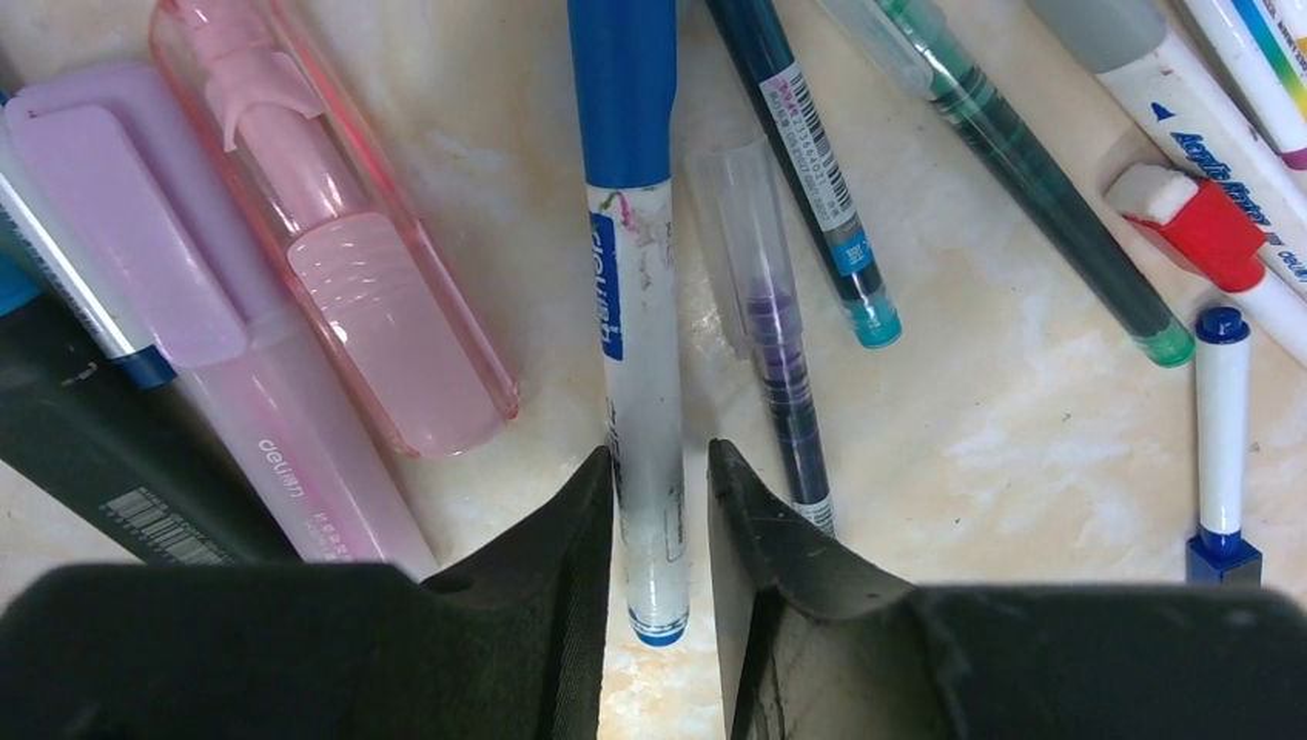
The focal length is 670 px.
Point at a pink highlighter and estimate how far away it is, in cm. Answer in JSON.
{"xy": [270, 108], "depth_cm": 10.0}
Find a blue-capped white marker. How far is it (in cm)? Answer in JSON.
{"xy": [1223, 561], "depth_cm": 18.8}
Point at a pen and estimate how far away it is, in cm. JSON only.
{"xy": [623, 30], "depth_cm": 9.8}
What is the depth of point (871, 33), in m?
0.11
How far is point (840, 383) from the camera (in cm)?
15.2
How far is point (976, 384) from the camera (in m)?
0.16
